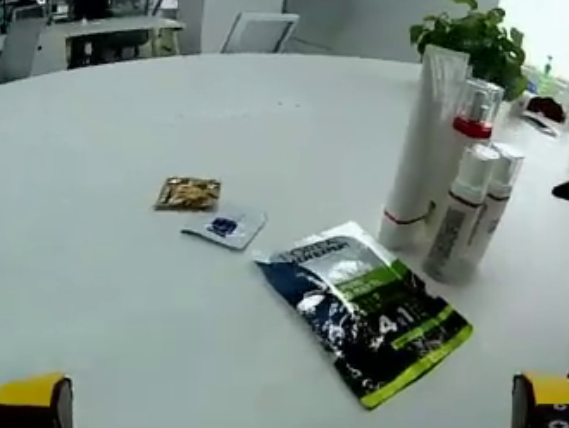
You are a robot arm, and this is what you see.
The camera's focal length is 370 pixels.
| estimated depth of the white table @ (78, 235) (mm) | 303 |
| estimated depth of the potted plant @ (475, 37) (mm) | 827 |
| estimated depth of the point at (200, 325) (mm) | 243 |
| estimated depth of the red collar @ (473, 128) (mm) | 285 |
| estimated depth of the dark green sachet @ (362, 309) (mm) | 264 |
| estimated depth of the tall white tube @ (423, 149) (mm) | 282 |
